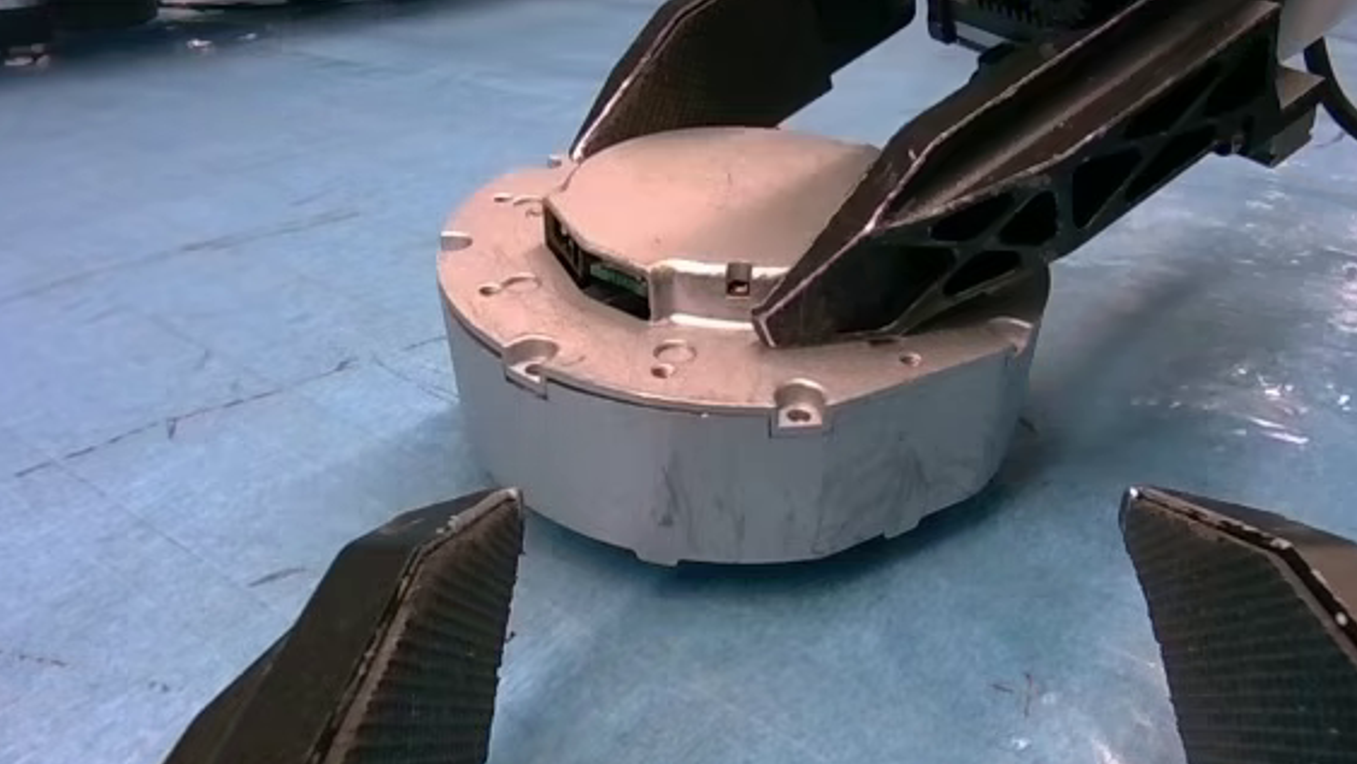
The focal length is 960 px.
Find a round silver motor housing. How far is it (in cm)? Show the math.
Position in the image: (603, 280)
Opposite edges: (451, 345), (1032, 345)
Size in pixels = 1032 - 451 = 581 px
True size ~ 8.0 cm
Depth = focal length * true size / size in pixels = 960 * 8.0 / 581 = 13.2 cm
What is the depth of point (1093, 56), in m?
0.122
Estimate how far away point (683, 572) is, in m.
0.139
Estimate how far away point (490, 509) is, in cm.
9.9
